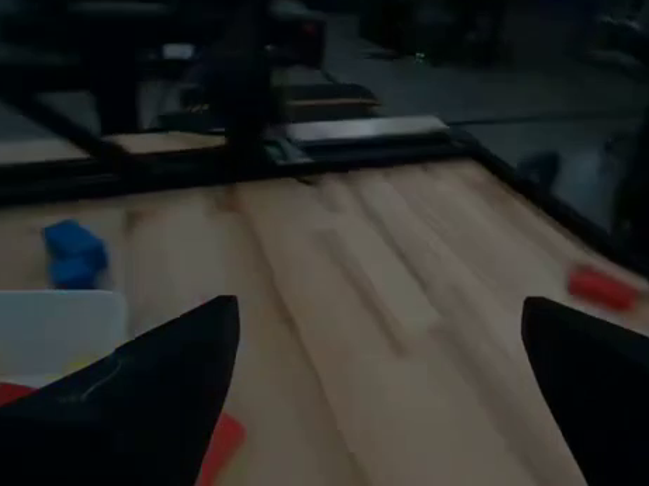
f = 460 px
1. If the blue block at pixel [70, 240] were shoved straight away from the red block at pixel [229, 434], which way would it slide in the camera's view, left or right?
Left.
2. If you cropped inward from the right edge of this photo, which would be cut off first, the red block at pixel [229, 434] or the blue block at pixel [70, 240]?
The red block.
